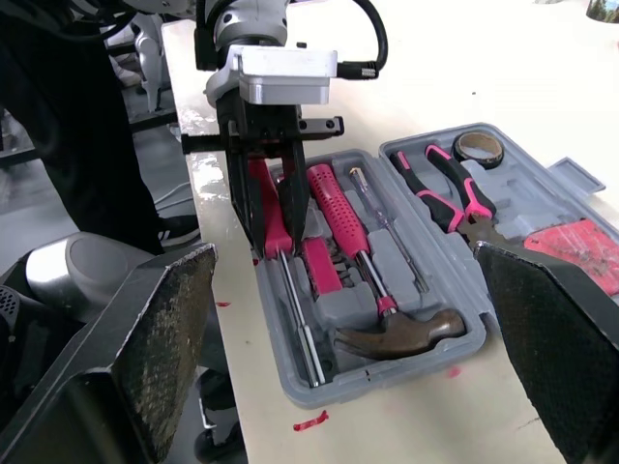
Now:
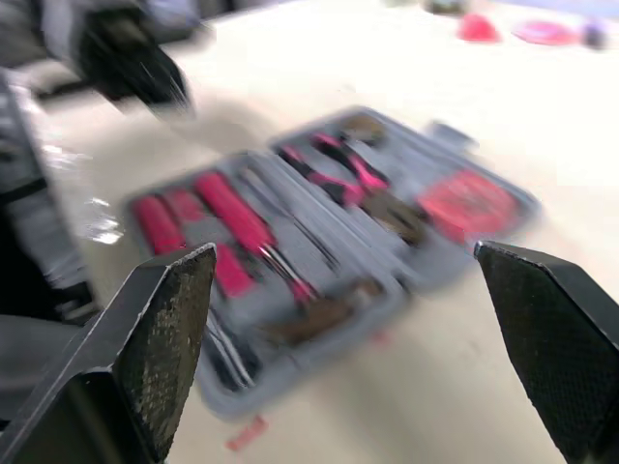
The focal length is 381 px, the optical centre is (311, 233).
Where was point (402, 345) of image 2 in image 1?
[472, 385]
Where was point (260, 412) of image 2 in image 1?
[328, 408]
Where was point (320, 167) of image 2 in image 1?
[428, 182]
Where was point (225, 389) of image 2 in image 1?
[301, 378]
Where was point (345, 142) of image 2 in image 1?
[460, 160]
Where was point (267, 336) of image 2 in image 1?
[345, 340]
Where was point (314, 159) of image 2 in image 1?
[425, 172]
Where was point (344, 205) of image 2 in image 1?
[444, 227]
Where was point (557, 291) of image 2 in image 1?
on the gripper
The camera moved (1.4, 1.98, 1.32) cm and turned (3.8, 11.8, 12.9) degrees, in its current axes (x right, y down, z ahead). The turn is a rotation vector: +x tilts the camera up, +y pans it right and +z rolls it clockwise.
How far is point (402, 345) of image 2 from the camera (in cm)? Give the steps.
Same point in image 1: (472, 385)
Lens distortion: small
Without the rotation = (472, 385) rotated by (-3.8, -11.8, -12.9) degrees = (420, 373)
Shift in y = 373 − 345 = 28 px
Pixels from centre = 373 − 233 = 140 px
Depth = (focal length × move down − pixels from centre × move ahead) ÷ shift = (381 × 1.98 − 140 × 1.32) ÷ 28 = (754.38 − 184.8) ÷ 28 = 569.58 ÷ 28 = 20.3 cm
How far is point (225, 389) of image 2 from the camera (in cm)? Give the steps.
Same point in image 1: (301, 378)
Lens distortion: small
Without the rotation = (301, 378) rotated by (-3.8, -11.8, -12.9) degrees = (258, 418)
Shift in x = 258 − 225 = 33 px
Pixels from centre = 258 − 311 = -53 px
Depth = (focal length × move right − pixels from centre × move ahead) ÷ shift = (381 × 1.4 − (-53) × 1.32) ÷ 33 = (533.4 − (-69.96)) ÷ 33 = 603.36 ÷ 33 = 18.3 cm
